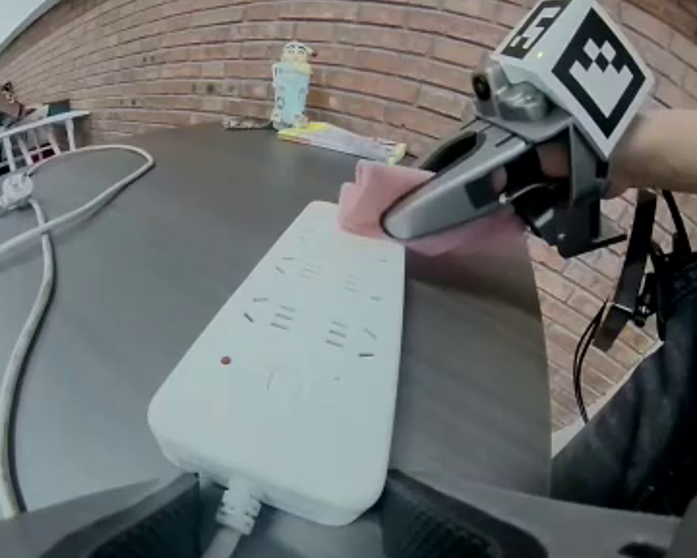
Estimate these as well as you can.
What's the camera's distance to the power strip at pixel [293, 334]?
Close to 12.1 cm.
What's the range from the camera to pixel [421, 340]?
Its depth is about 18.0 cm.
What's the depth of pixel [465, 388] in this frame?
It's roughly 15.6 cm from the lens.
